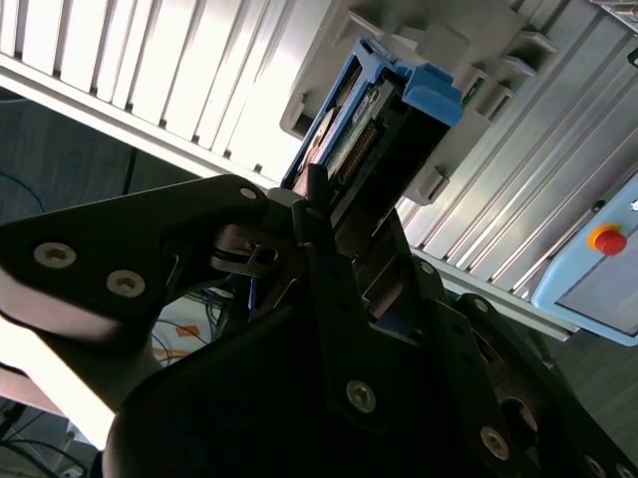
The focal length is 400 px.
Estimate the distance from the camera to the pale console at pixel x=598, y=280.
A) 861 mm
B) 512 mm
B
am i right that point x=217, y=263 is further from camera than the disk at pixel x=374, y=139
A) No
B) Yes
A
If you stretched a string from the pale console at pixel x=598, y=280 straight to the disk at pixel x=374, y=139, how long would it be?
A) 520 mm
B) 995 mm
A
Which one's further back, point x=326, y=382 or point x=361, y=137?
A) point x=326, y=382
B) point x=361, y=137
B
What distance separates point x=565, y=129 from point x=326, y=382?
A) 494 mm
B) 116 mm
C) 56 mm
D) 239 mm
A
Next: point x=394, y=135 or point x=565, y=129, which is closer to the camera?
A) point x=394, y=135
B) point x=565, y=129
A
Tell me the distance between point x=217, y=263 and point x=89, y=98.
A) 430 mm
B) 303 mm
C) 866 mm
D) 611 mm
A
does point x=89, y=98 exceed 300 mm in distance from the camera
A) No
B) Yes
B
